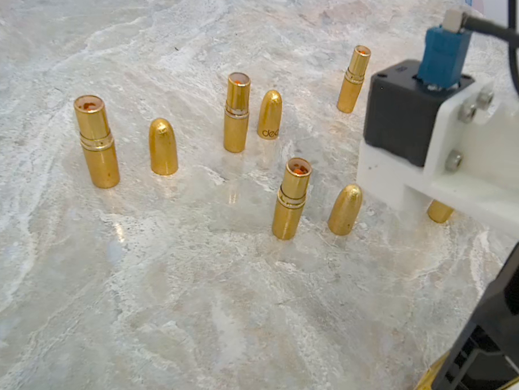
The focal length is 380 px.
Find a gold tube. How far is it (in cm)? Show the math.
Position in the image: (99, 147)
Edges: (84, 95), (109, 187)
Apparent size = sqrt((109 - 84)^2 + (187 - 95)^2) = 95 px
True size: about 5.9 cm
Distance from the camera = focal length * true size / apparent size = 380 * 5.9 / 95 = 23.6 cm
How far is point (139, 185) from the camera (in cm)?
27.9
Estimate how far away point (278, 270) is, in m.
0.262
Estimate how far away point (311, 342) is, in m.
0.235
